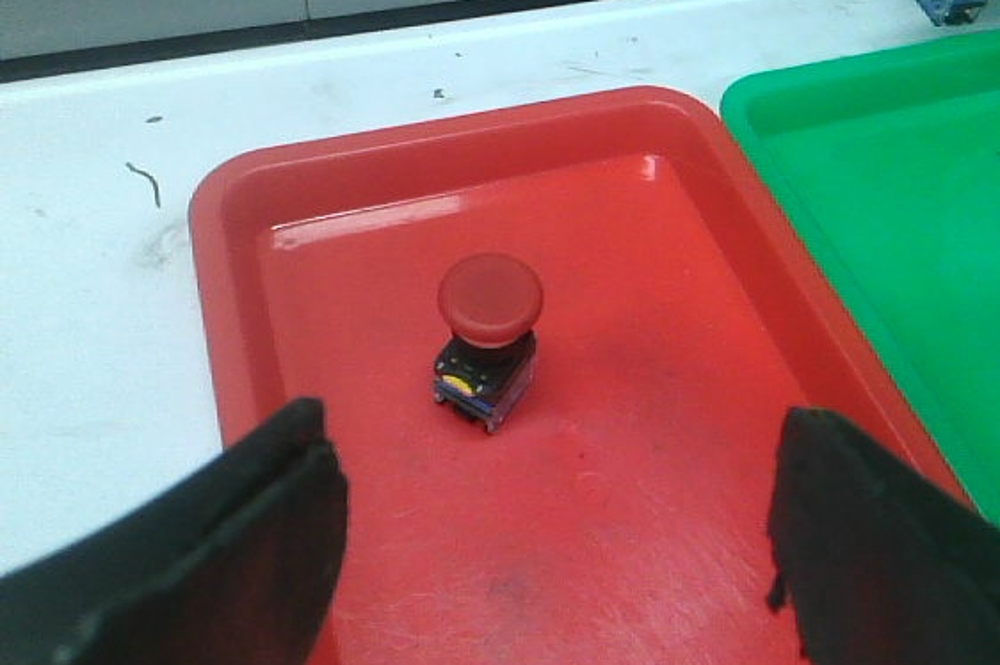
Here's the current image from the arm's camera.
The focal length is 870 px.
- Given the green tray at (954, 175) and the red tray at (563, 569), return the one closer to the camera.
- The red tray.
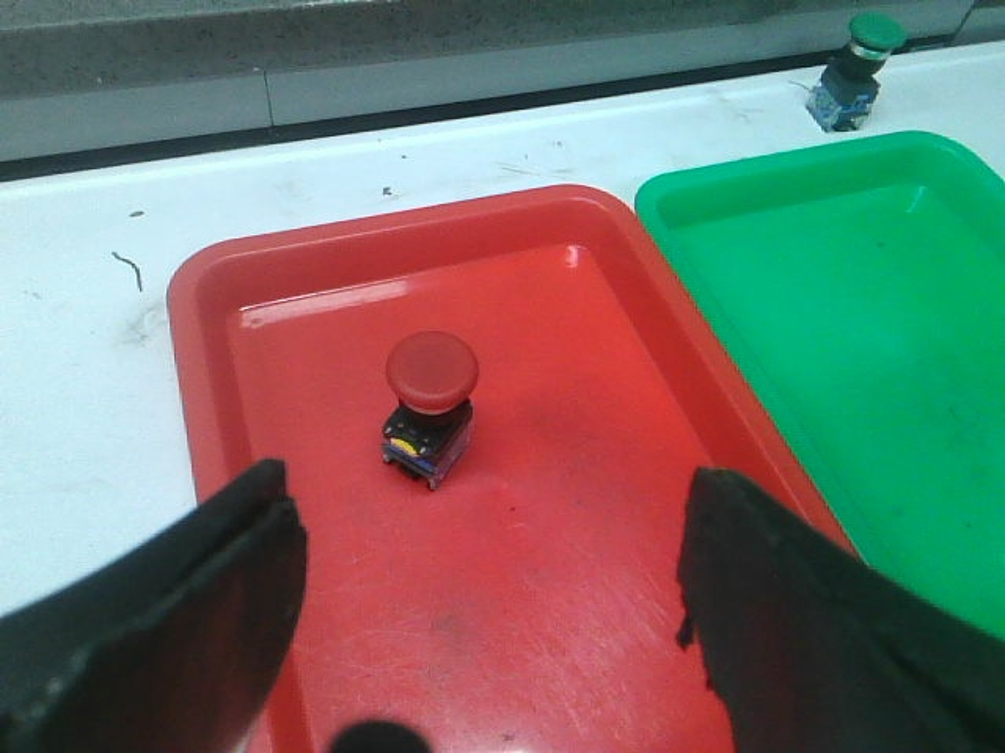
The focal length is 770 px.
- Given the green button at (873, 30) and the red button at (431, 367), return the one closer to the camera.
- The red button.
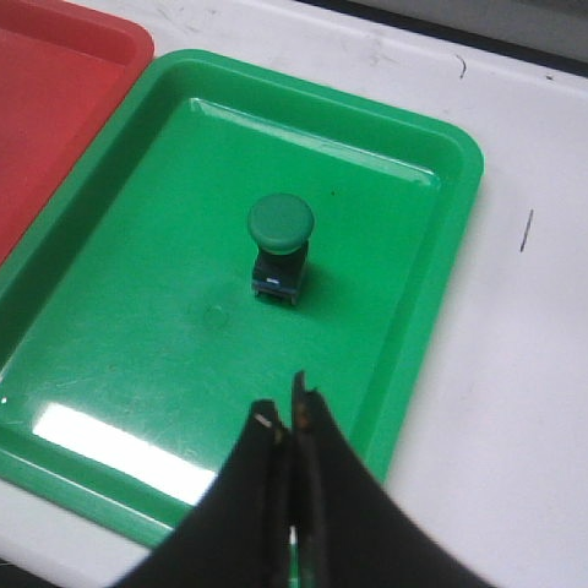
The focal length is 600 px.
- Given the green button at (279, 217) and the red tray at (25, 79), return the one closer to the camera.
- The green button.
